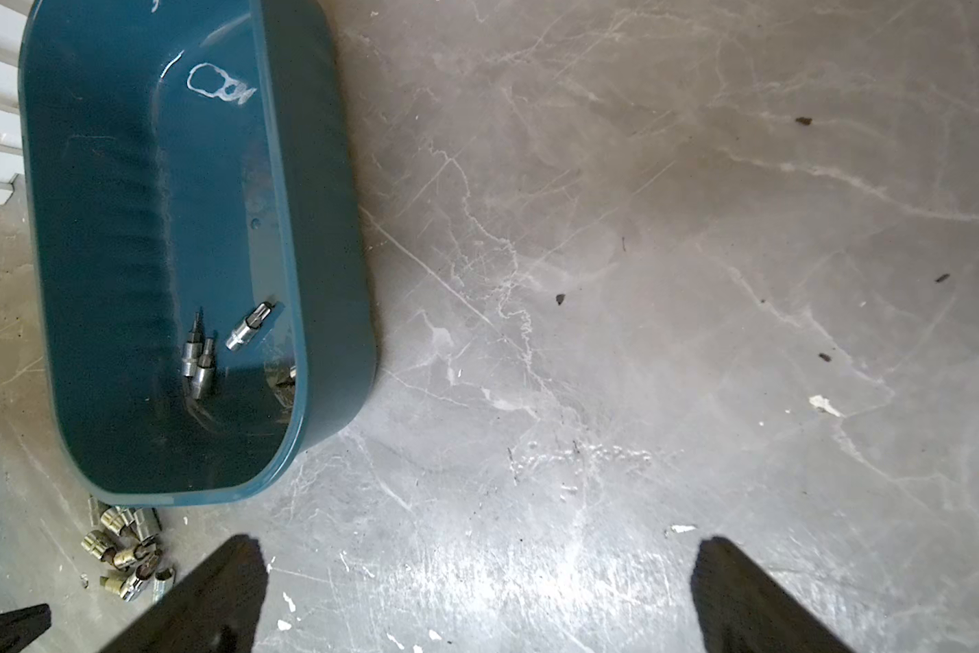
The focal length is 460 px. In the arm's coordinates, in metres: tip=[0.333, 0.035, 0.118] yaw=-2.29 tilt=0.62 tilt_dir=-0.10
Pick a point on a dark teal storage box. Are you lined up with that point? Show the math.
Dark teal storage box: at (192, 193)
Spot straight below the gripper: (570, 429)
Error right in the picture: about -0.227 m
Error up in the picture: about 0.112 m
Picture right, in the arm's axes = (cos(yaw), sin(yaw)) = (cos(-2.29), sin(-2.29)) = (-0.659, -0.752)
Picture up, in the arm's axes = (-sin(yaw), cos(yaw)) = (0.752, -0.659)
Move = error right * picture right + error up * picture up = -0.227 * (-0.659, -0.752) + 0.112 * (0.752, -0.659) = (0.234, 0.097) m
Target = tip + move = (0.333, 0.035) + (0.234, 0.097) = (0.567, 0.132) m
Distance to move = sqrt(0.234^2 + 0.097^2) = 0.253 m
Lined up (within 0.02 m)? 0.253 >= 0.02, so no
